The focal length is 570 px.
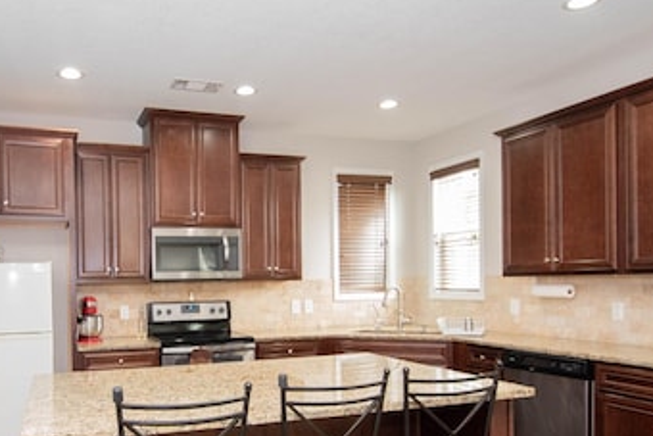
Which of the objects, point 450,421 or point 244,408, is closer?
point 244,408

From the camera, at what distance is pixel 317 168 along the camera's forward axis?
18.5ft

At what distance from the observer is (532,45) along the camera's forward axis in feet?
12.4

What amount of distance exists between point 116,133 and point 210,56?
1.60 meters

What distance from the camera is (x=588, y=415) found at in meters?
3.53

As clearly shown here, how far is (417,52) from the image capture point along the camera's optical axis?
3750 mm

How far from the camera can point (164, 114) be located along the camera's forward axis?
14.6 ft

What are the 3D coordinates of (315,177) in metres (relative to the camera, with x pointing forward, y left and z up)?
(5.62, 0.14, 0.38)

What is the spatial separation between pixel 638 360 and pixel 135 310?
11.4 ft

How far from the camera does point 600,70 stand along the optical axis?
14.2 ft

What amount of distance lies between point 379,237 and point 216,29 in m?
3.17

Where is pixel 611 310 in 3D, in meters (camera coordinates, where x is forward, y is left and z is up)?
(4.21, -1.87, -0.64)

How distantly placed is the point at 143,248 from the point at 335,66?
2.00 m

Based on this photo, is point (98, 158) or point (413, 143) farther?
point (413, 143)

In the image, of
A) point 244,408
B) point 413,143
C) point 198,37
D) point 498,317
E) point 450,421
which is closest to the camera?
point 244,408

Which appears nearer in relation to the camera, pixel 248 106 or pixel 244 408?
pixel 244 408

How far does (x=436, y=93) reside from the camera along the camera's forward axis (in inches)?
180

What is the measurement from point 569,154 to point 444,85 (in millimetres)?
952

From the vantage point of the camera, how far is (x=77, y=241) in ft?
13.6

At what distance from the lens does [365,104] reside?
4.75m

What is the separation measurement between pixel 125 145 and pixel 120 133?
0.25 meters

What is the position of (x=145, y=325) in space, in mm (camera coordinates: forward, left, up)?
(4598, 1553, -915)

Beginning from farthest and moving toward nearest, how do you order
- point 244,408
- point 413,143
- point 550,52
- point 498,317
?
point 413,143
point 498,317
point 550,52
point 244,408
